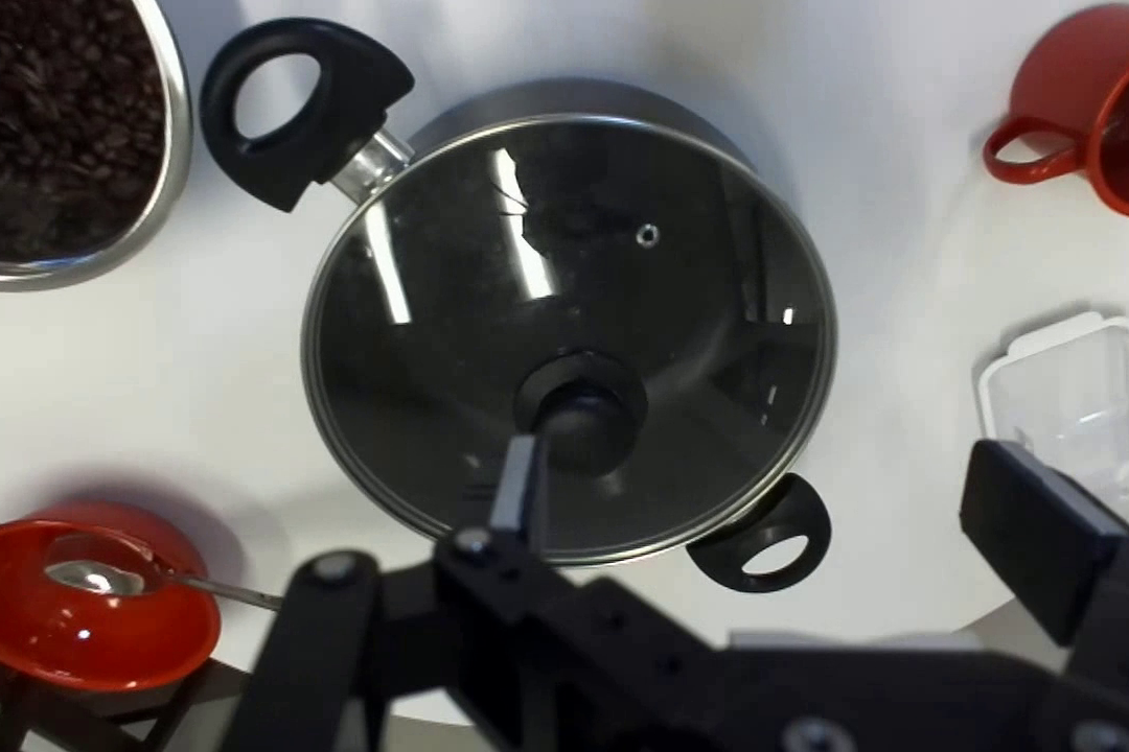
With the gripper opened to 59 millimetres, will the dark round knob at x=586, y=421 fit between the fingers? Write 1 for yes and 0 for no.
1
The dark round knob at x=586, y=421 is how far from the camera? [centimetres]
~31.5 centimetres
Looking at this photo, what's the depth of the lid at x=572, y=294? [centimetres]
~33.4 centimetres
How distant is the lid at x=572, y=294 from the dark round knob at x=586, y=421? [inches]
~2.3 inches
